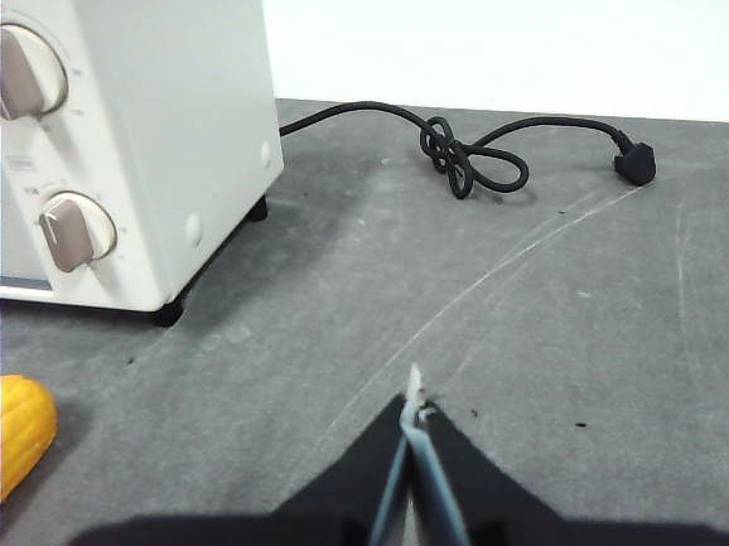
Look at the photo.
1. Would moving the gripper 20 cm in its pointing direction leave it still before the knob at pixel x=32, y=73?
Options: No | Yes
No
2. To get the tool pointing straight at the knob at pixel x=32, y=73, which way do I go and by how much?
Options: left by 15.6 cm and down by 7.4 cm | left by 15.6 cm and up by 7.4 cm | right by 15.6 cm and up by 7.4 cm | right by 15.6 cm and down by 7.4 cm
left by 15.6 cm and up by 7.4 cm
